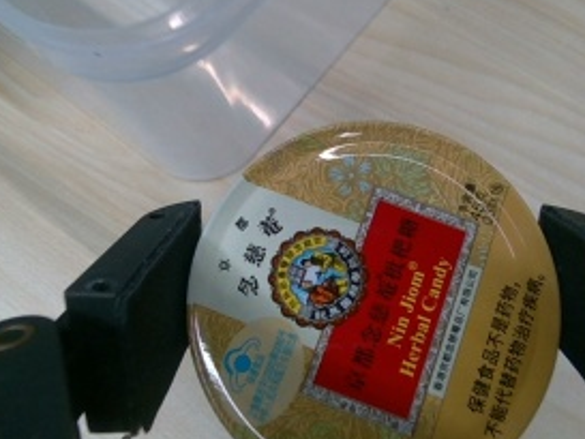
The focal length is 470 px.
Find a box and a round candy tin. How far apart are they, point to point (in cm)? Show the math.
Box: pixel (196, 28), depth: about 11.8 cm
Round candy tin: pixel (376, 320), depth: about 7.3 cm
Gap across the image: about 7.3 cm
Depth gap = 11.8 - 7.3 = 4.5 cm
Distance = sqrt(gap across the image^2 + depth gap^2) = sqrt(7.3^2 + 4.5^2) = 8.6 cm
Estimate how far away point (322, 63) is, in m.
0.227
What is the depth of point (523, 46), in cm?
23.3
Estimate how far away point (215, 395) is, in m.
0.071
